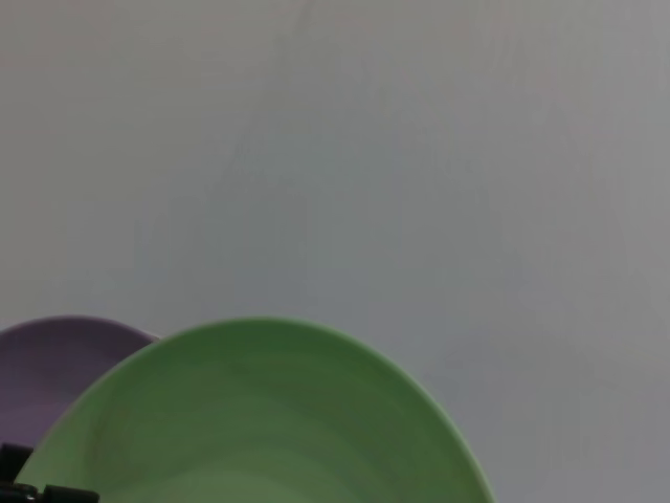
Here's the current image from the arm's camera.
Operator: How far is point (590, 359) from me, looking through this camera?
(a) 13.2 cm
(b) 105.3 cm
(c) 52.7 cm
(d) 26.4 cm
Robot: c
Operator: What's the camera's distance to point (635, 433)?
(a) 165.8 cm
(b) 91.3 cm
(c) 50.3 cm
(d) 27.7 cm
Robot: c
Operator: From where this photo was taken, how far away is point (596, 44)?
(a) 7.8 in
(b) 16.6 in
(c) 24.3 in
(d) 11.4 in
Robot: c
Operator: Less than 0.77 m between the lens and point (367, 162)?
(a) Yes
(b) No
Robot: a
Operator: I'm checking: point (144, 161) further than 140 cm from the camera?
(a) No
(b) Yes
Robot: a
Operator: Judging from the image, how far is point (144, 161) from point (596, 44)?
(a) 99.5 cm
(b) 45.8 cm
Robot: b
